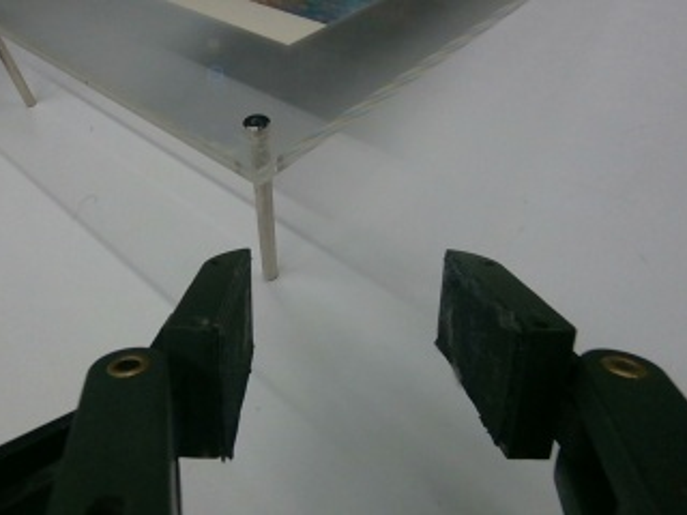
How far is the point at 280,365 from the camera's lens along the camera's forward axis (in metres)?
0.16

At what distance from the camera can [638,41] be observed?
9.53 inches

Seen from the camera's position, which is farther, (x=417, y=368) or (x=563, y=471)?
(x=417, y=368)

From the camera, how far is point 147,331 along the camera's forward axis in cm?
17.5

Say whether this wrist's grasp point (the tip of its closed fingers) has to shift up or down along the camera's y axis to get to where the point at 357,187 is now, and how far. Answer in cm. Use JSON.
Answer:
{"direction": "up", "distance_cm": 3.7}

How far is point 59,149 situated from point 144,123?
49 millimetres

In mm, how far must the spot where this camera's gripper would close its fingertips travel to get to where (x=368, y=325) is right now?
59

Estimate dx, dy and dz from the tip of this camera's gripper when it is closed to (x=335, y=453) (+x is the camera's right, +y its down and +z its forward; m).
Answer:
(-0.003, 0.055, 0.032)

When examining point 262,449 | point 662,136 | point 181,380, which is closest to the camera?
point 181,380

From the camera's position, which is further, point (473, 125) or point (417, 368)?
point (473, 125)

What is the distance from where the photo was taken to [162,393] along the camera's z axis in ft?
0.20

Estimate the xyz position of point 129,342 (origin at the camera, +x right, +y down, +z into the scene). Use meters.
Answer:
(-0.082, 0.032, 0.173)

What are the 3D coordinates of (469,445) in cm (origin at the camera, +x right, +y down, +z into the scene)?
(3.8, 5.7, 14.4)

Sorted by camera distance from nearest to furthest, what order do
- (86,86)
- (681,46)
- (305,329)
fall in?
(305,329), (681,46), (86,86)

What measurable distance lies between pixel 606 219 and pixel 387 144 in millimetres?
95

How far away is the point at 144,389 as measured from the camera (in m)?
0.06

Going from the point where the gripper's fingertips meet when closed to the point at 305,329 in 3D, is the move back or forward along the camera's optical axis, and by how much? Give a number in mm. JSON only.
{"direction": "forward", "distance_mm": 57}

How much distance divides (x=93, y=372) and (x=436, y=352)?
4.69 inches

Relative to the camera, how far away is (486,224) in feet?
0.62

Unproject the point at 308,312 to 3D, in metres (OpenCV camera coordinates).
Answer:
(-0.013, 0.020, 0.174)

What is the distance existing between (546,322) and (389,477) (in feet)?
0.29

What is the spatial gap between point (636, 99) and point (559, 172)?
0.06 metres

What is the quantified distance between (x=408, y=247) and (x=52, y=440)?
0.470 ft

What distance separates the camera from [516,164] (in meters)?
0.20

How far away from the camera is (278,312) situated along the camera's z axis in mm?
175

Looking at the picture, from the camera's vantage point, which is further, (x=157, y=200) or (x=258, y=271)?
(x=157, y=200)

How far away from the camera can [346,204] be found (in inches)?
7.91
